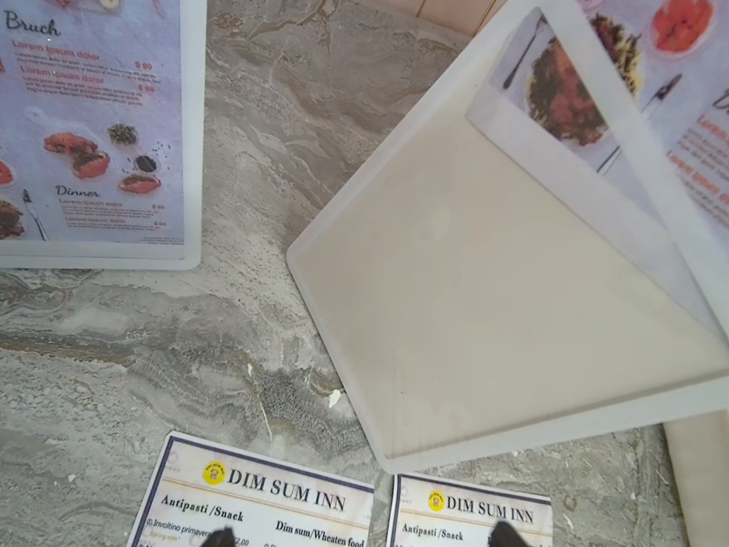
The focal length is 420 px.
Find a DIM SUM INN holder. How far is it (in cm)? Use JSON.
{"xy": [503, 338], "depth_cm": 20.2}
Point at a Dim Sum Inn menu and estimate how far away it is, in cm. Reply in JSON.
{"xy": [294, 512], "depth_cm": 26.5}
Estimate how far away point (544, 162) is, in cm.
17.7
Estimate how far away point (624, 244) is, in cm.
15.9
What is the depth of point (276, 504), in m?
0.263
